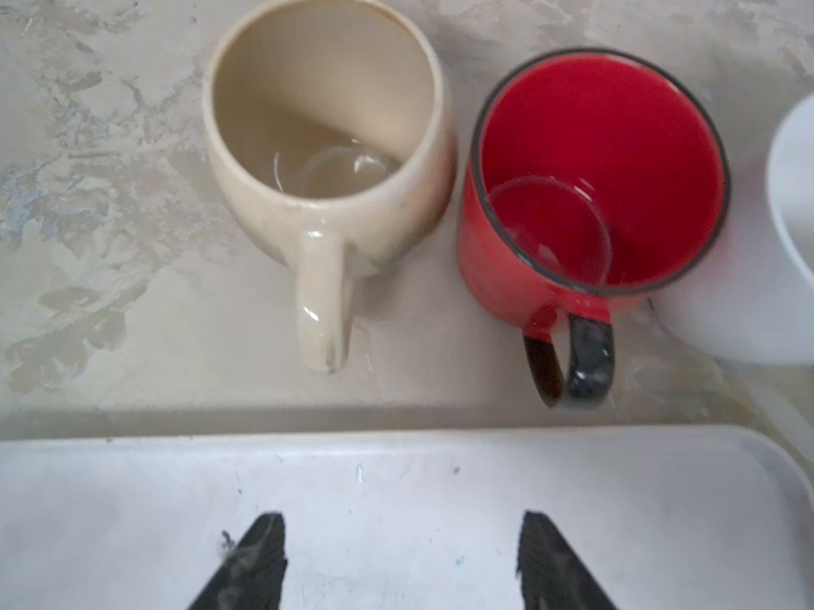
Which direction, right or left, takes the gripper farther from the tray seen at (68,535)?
right
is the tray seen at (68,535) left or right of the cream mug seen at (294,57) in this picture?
left
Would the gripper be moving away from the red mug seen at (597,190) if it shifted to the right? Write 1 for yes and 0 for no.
0
